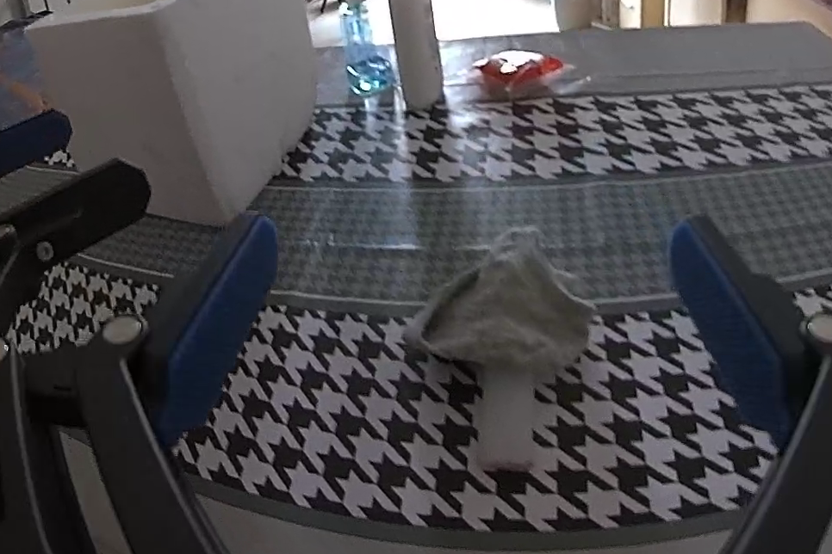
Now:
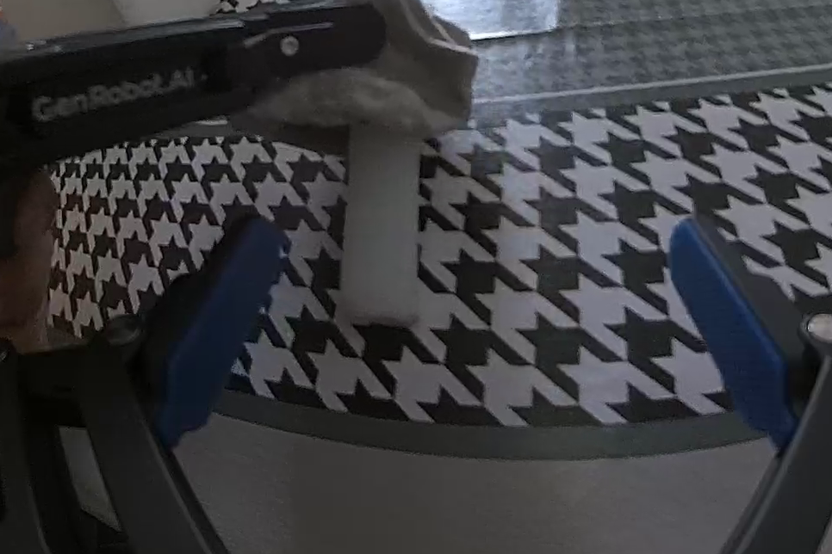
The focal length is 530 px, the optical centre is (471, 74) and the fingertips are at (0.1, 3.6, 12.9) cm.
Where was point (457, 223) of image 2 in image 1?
[552, 398]
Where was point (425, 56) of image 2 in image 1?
[558, 307]
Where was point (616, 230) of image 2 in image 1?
[663, 401]
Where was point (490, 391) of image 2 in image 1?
[592, 508]
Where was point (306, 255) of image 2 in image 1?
[433, 420]
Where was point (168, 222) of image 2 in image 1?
[287, 384]
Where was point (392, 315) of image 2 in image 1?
[513, 463]
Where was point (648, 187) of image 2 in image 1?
[683, 371]
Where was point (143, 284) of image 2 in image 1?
[273, 437]
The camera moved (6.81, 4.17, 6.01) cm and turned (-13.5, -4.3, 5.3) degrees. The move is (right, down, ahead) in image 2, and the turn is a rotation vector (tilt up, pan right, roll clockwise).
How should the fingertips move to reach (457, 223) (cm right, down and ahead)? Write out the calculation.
Same point in image 1: (552, 398)
Lens distortion: too large to triangulate
Estimated depth ≈ 16.7 cm
Right of the camera = (x - centre x) × depth / focal length = (457 - 471) × 16.7 / 530 = -0.4 cm
Down from the camera = (y - centre y) × depth / focal length = (223 - 74) × 16.7 / 530 = 4.7 cm
From the fingertips = (right, down, depth) - fingertips = (-0.4, 4.7, 16.7) - (0.1, 3.6, 12.9) = (-0.5, 1.1, 3.8) cm
Between the fingers? no
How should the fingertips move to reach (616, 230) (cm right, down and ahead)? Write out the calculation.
Same point in image 1: (663, 401)
Lens distortion: too large to triangulate
Estimated depth ≈ 15.2 cm
Right of the camera ≈ 4.4 cm
Down from the camera ≈ 4.8 cm
From the fingertips = (right, down, depth) - fingertips = (4.4, 4.8, 15.2) - (0.1, 3.6, 12.9) = (4.3, 1.2, 2.3) cm
Between the fingers? no
